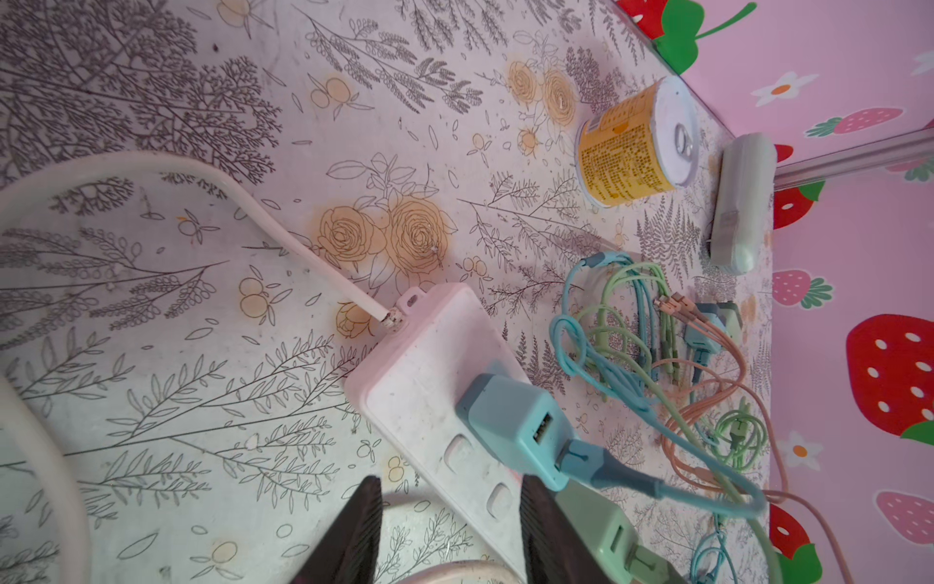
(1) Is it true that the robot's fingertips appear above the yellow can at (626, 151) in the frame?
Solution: No.
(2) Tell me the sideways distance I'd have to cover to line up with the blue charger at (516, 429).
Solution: About 2.6cm to the right, I think.
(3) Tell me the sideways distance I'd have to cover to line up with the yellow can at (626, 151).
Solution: About 13.0cm to the right, I think.
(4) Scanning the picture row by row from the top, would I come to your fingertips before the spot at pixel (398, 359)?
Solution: No.
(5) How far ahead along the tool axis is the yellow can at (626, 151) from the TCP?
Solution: Approximately 19.7cm.
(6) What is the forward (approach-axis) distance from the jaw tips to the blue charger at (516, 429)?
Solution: It's 3.4cm.
